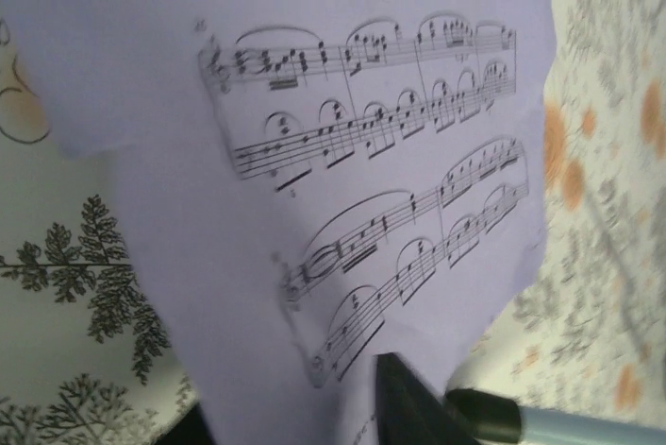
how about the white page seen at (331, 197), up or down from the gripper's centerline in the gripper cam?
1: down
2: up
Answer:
2
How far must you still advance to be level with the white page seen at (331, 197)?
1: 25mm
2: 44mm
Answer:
2
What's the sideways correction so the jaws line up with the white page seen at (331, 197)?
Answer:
Right 3mm
